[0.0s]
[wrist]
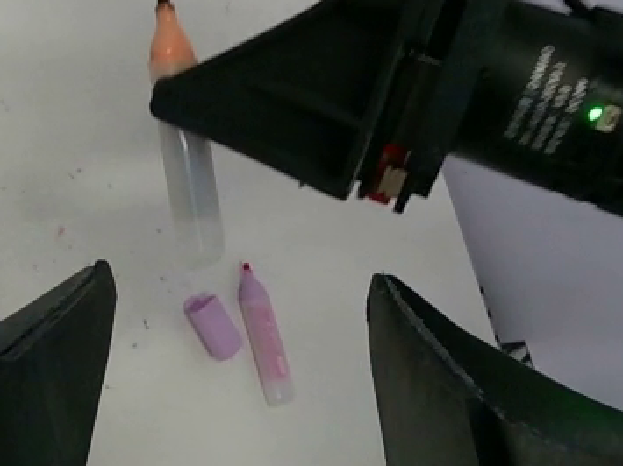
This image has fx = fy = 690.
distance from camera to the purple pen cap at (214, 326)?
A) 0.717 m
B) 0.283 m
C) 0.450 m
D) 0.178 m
C) 0.450 m
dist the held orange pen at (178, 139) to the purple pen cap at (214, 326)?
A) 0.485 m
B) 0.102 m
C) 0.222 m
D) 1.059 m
C) 0.222 m
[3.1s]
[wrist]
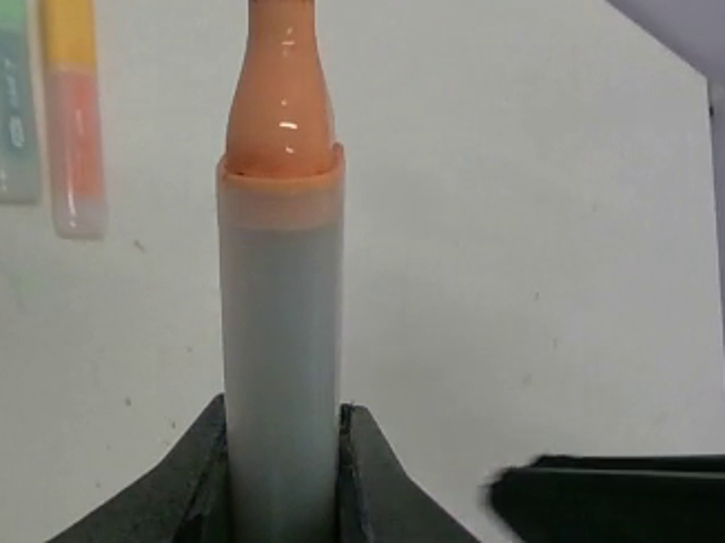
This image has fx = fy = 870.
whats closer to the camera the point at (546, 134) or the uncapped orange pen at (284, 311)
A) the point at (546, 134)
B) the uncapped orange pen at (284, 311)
B) the uncapped orange pen at (284, 311)
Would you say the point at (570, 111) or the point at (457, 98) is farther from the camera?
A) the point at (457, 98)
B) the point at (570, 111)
B) the point at (570, 111)
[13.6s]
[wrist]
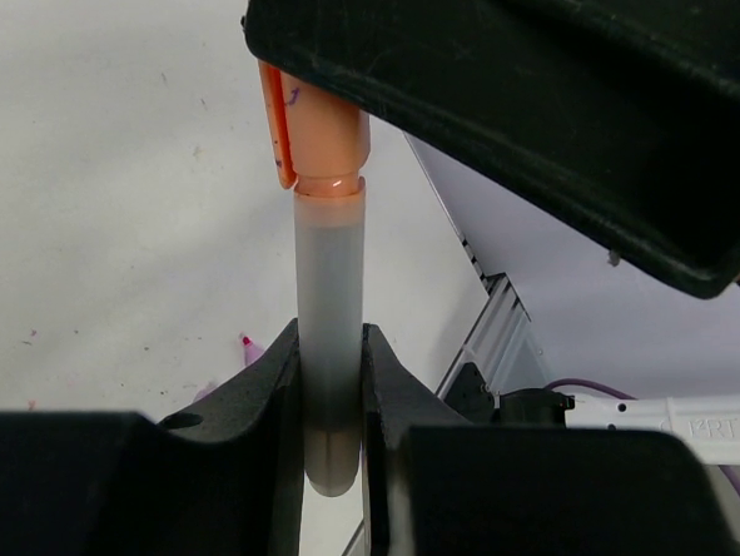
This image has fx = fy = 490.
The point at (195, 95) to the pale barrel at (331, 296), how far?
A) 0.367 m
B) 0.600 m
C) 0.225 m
A) 0.367 m
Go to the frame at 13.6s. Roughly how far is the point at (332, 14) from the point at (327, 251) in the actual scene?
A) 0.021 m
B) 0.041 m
B) 0.041 m
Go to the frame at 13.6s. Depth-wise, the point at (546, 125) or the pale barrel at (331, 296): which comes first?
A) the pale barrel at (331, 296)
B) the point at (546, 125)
B) the point at (546, 125)
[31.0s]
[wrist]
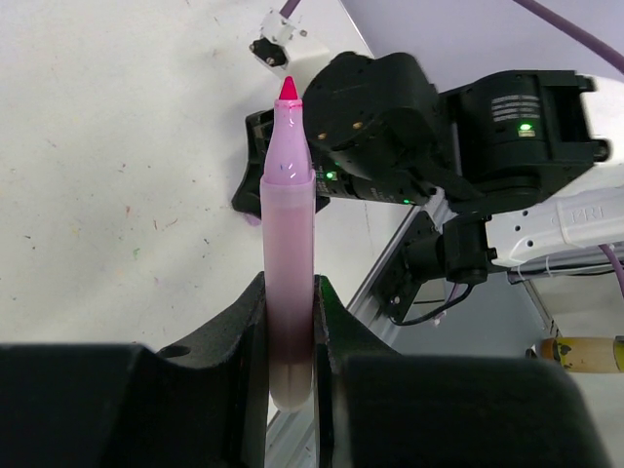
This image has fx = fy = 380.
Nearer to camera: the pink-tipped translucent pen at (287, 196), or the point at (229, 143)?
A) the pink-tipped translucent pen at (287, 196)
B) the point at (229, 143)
A) the pink-tipped translucent pen at (287, 196)
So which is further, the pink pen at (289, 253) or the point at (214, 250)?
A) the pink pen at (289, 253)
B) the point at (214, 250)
B) the point at (214, 250)
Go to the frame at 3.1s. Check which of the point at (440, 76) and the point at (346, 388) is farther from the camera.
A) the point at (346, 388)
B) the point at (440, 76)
B) the point at (440, 76)
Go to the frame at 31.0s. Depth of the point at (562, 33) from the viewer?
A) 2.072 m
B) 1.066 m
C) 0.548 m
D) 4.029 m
C) 0.548 m
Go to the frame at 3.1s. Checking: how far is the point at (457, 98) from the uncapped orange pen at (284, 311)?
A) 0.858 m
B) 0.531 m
B) 0.531 m
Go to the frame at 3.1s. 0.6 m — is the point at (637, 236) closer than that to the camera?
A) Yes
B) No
B) No
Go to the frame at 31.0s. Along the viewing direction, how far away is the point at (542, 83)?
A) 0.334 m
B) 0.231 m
B) 0.231 m
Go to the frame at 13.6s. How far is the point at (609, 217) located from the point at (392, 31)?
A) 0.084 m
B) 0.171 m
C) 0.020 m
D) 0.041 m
D) 0.041 m
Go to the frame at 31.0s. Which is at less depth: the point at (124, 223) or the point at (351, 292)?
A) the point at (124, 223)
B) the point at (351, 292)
A) the point at (124, 223)
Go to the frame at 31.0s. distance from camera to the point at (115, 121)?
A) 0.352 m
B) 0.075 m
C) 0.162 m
A) 0.352 m
